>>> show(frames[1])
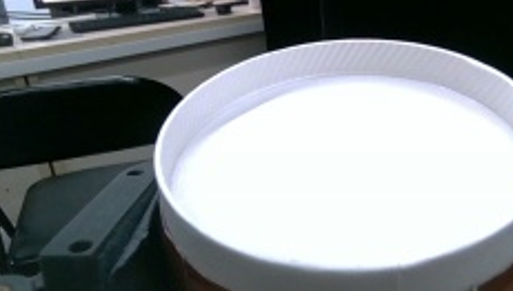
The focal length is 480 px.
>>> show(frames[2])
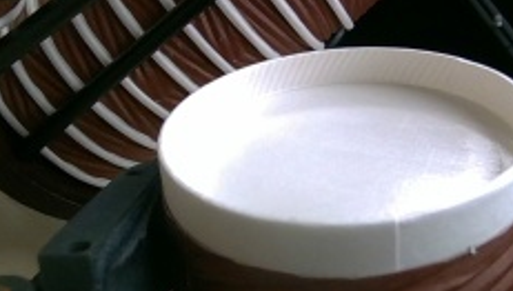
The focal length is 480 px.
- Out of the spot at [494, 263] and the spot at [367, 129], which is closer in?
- The spot at [494, 263]
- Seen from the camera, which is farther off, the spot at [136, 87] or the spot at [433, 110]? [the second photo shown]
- The spot at [136, 87]
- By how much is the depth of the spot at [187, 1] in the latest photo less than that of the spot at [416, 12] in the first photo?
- 1.16 m
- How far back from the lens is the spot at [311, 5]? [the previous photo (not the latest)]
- Approx. 1.44 m
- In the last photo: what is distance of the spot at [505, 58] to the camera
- Approx. 1.08 m
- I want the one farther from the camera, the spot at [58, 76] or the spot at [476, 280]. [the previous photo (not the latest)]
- The spot at [58, 76]
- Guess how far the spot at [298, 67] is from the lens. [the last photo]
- Approx. 0.10 m
